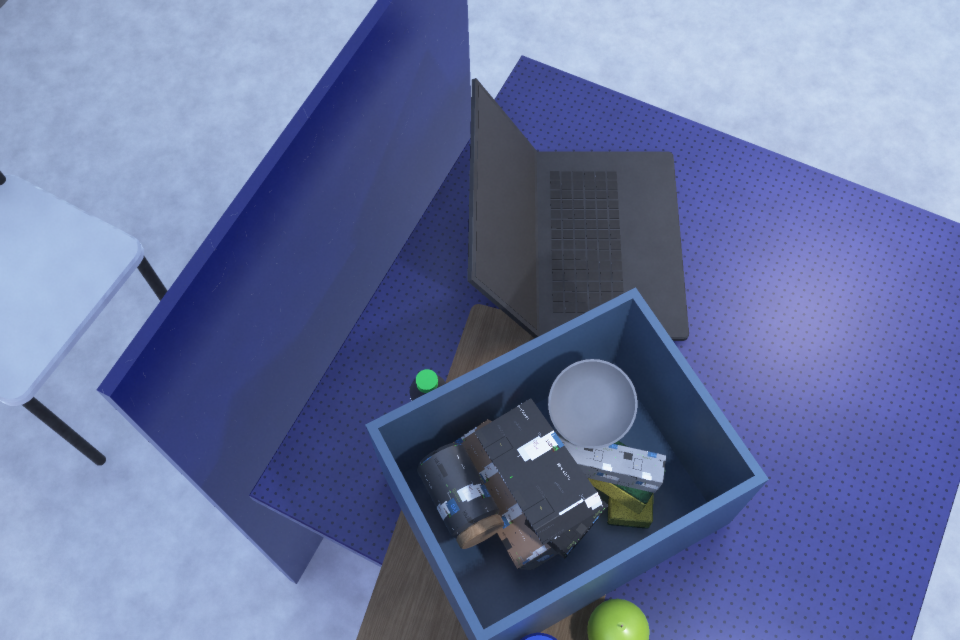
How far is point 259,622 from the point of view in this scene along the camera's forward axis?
2223 mm

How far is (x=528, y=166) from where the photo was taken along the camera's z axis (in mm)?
1593

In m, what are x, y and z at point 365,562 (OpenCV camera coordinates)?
(-0.269, 0.569, 2.278)

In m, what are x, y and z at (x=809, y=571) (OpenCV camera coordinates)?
(0.457, 0.349, 1.347)

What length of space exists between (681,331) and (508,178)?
14.04 inches

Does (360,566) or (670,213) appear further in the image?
(360,566)

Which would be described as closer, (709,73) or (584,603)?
(584,603)

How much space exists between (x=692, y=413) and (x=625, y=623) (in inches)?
11.20

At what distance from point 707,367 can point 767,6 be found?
6.275 ft

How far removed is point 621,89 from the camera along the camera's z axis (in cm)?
286.4

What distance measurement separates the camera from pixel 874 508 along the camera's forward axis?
4.539 ft

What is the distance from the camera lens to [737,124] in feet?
9.198

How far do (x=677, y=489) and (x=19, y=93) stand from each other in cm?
241.4

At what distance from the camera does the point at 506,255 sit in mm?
1442

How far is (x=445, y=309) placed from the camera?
1531 mm

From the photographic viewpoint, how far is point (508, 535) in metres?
1.299

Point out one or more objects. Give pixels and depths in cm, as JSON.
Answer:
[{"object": "jar", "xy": [460, 495], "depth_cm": 126.1}, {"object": "bowl", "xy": [592, 403], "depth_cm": 130.2}]

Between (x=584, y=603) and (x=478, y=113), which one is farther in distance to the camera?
(x=478, y=113)
